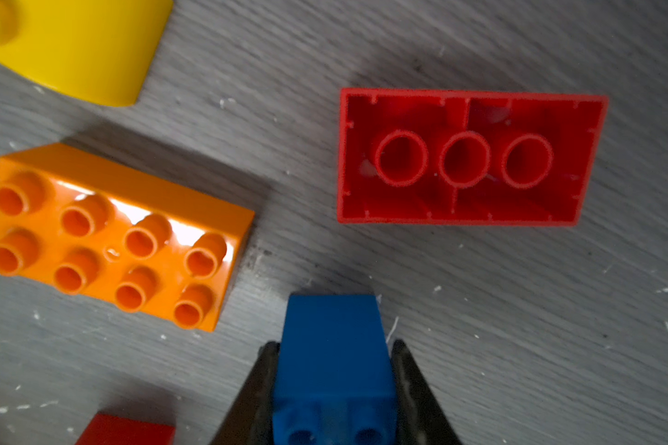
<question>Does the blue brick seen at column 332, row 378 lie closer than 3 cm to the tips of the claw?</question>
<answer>Yes.</answer>
